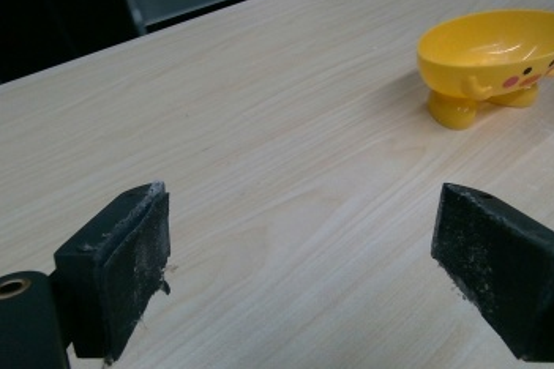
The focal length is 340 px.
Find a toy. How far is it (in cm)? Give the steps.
Position in the image: (488, 52)
Edge pixels: (488, 12), (517, 105)
Span in pixels = sqrt((517 - 488)**2 + (105 - 12)**2) = 97 px
Physical span ~ 7.9 cm
Depth = focal length * physical span / span in pixels = 340 * 7.9 / 97 = 27.7 cm
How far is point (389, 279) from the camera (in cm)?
18.8
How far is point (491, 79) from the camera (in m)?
0.23
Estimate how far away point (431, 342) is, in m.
0.16
